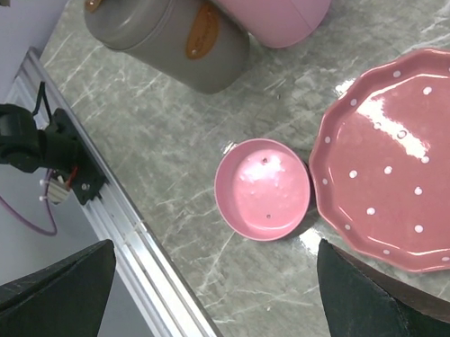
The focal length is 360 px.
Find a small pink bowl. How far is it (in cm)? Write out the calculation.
Pixel: (262, 180)
Edges: (262, 138), (262, 240)
Size in the image = 240 - 138 = 102 px
Real size: about 11.2 cm
Distance = focal length * real size / size in the image = 360 * 11.2 / 102 = 39.5 cm
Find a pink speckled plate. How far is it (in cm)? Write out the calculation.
Pixel: (409, 163)
Edges: (408, 54), (408, 270)
Size in the image = 270 - 54 = 216 px
Real size: about 19.6 cm
Distance = focal length * real size / size in the image = 360 * 19.6 / 216 = 32.7 cm
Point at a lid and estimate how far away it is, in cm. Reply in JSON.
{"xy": [124, 18], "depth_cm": 32.4}
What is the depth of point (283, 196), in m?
0.396
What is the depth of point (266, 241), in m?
0.412
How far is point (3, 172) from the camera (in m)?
0.774
